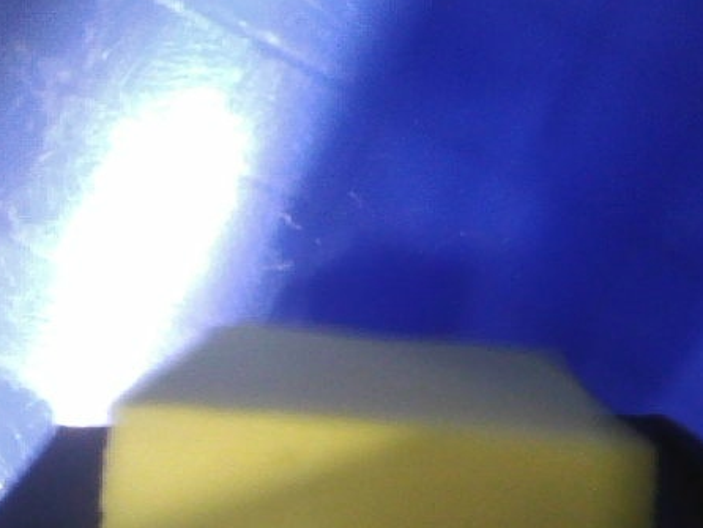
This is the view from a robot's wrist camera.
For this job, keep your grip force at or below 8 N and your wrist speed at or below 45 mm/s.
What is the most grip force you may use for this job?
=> The most grip force I may use is 8 N.
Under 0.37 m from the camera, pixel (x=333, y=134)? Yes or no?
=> Yes.
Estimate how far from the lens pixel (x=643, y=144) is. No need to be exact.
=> 0.18 m.
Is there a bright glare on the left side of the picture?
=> Yes, there is a bright white glare on the left side.
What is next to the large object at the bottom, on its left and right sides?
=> There is a dark, black part next to it on each side.
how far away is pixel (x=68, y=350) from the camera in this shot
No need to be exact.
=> 0.18 m.
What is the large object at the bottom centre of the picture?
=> It is a yellow block with a greyish-looking upper face.
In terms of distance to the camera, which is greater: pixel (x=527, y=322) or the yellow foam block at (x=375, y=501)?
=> Pixel (x=527, y=322).
